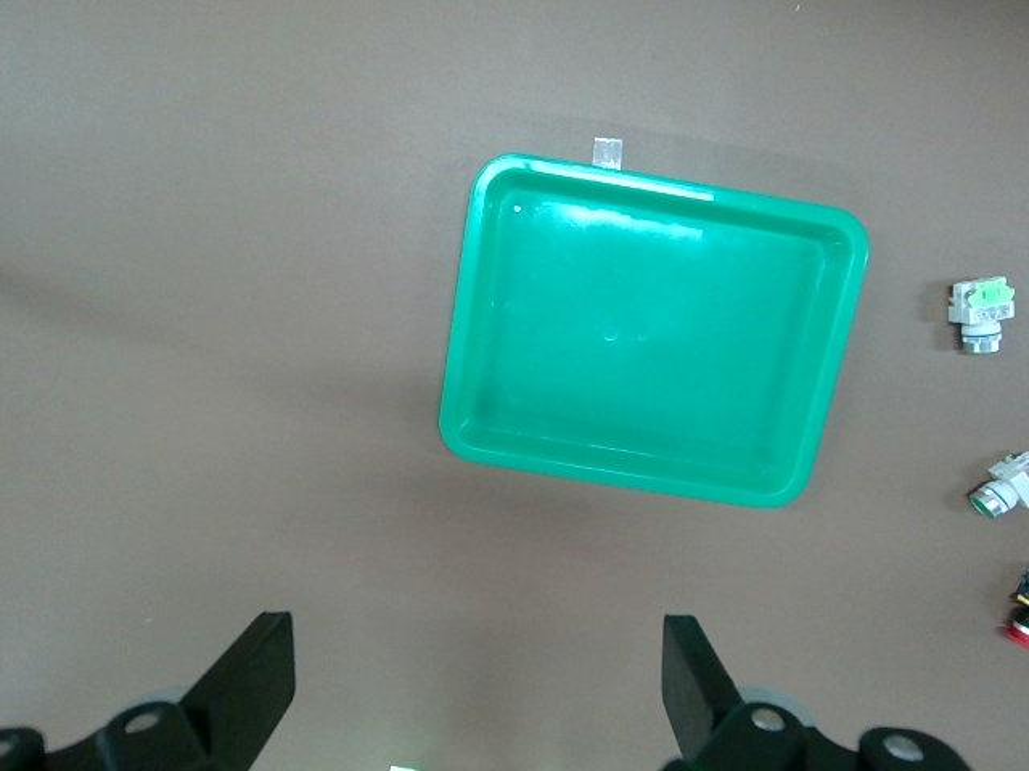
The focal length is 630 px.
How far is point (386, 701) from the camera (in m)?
0.642
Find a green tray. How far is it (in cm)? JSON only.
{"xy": [648, 336], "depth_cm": 55.8}
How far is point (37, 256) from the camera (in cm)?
55.6
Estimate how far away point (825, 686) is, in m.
0.628
